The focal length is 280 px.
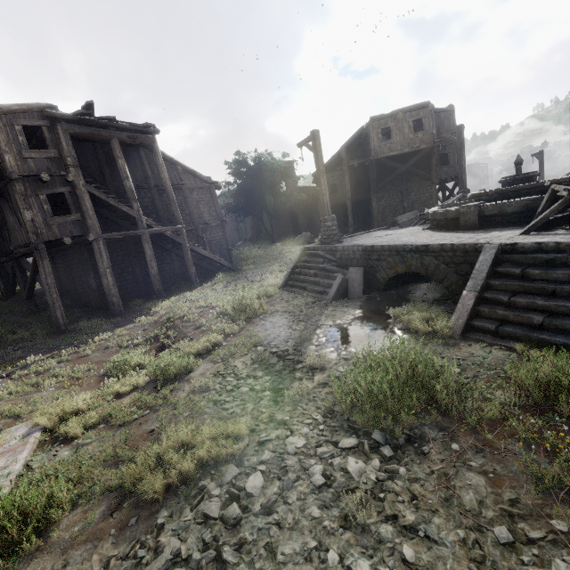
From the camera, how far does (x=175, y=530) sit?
9.82 ft

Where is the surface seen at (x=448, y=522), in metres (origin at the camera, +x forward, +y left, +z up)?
(2.60, -1.49, -2.16)

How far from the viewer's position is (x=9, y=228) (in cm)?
1382

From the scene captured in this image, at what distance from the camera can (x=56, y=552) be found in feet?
9.84

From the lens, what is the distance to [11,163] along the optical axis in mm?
11617

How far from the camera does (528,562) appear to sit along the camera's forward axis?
7.27 feet

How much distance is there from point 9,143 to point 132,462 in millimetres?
14458

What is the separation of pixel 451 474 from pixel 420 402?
98 cm

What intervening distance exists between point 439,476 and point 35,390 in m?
9.82

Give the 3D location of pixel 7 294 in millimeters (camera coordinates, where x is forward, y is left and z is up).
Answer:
(17734, 17263, -582)

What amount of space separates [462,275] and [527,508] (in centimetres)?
543

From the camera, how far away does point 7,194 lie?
1230cm

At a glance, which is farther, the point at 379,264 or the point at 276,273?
the point at 276,273

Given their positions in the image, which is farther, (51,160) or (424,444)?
(51,160)

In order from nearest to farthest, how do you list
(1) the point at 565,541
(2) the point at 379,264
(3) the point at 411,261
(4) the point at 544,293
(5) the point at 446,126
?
(1) the point at 565,541 < (4) the point at 544,293 < (3) the point at 411,261 < (2) the point at 379,264 < (5) the point at 446,126

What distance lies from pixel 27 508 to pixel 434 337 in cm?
683

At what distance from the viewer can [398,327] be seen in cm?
665

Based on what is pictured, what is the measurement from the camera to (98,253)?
45.2 feet

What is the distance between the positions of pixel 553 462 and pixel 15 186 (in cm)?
1740

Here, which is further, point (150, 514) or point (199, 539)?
point (150, 514)

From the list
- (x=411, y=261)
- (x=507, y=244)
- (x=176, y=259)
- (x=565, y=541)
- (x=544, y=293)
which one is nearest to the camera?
(x=565, y=541)

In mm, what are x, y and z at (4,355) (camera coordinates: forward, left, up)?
(10570, 10422, -2626)

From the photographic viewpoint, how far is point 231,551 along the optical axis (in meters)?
2.66
